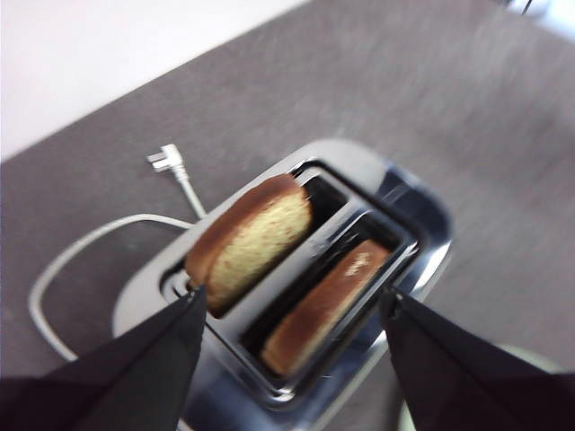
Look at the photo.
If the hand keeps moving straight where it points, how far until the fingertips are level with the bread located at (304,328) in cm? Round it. 10 cm.
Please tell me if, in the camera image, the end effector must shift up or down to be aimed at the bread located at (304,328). Down.
